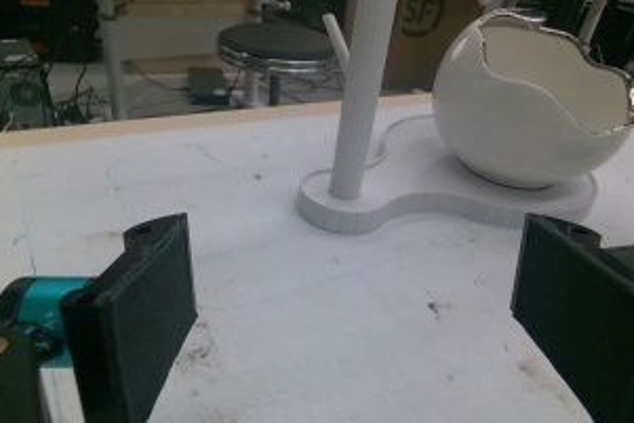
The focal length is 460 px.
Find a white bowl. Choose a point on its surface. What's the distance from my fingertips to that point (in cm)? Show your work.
Where the fingertips would meet: at (352, 268), depth ≈ 11.4 cm
White bowl: at (531, 106), depth ≈ 27.1 cm
Forward = object depth - fingertip depth = 27.1 - 11.4 = 15.7 cm
Right of the fingertips ≈ 12.0 cm
Down from the fingertips ≈ -8.6 cm
Distance = sqrt(forward^2 + right^2 + down^2) = sqrt(15.7^2 + 12.0^2 + (-8.6)^2) = 21.6 cm
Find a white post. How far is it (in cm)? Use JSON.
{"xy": [354, 148], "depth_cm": 27.1}
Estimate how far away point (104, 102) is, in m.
1.814
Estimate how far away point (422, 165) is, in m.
0.342
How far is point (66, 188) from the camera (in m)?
0.286
